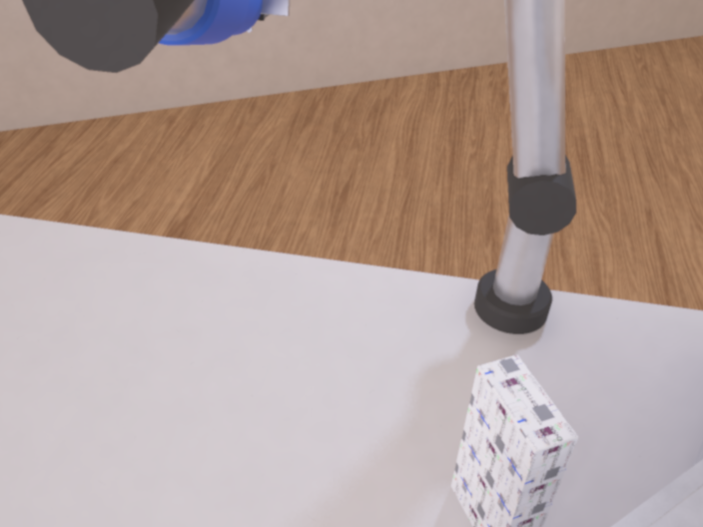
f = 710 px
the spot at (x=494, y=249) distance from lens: 246.3 centimeters
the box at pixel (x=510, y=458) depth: 57.2 centimeters
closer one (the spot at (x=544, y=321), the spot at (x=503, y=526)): the spot at (x=503, y=526)
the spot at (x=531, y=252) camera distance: 81.3 centimeters
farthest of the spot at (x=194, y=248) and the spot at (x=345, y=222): the spot at (x=345, y=222)
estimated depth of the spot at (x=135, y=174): 274.3 centimeters
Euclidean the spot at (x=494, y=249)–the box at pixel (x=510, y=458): 193.9 centimeters
